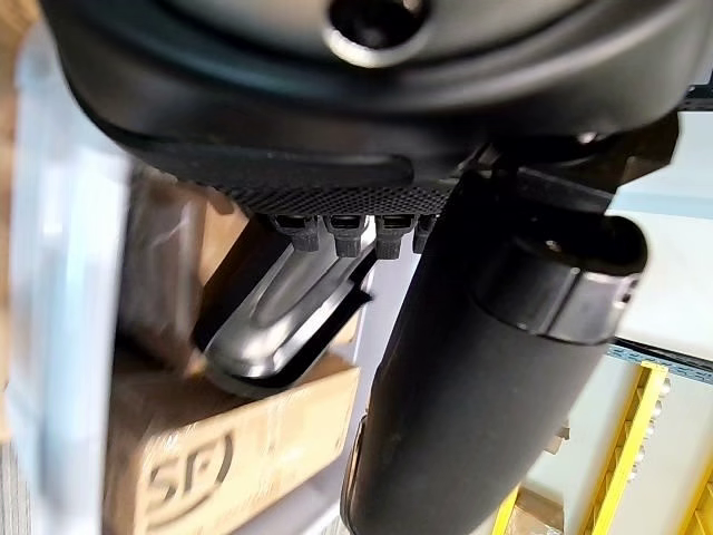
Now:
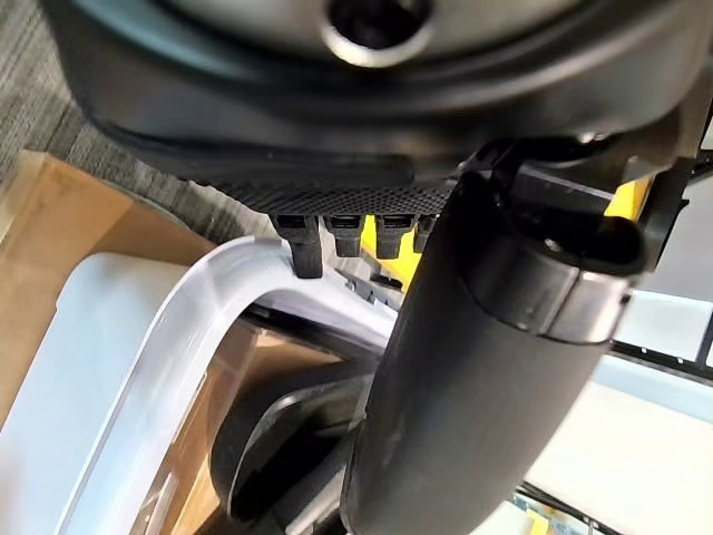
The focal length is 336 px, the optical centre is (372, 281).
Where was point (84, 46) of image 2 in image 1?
on the gripper
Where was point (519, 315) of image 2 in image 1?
on the gripper
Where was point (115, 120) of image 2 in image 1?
on the gripper
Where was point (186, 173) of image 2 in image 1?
on the gripper
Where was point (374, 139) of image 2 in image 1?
on the gripper
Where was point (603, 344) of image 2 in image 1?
on the gripper
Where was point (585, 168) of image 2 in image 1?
on the gripper
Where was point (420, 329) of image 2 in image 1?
on the gripper
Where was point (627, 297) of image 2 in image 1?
on the gripper
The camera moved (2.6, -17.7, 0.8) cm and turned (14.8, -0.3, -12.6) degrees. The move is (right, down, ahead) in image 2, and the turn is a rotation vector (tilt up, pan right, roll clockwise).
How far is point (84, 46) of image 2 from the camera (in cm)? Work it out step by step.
Same point in image 1: it moves with the camera, so can't triangulate
Estimated depth ~ 4.4 cm
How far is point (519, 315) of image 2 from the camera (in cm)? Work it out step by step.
Same point in image 1: it moves with the camera, so can't triangulate
Estimated depth ~ 5.9 cm
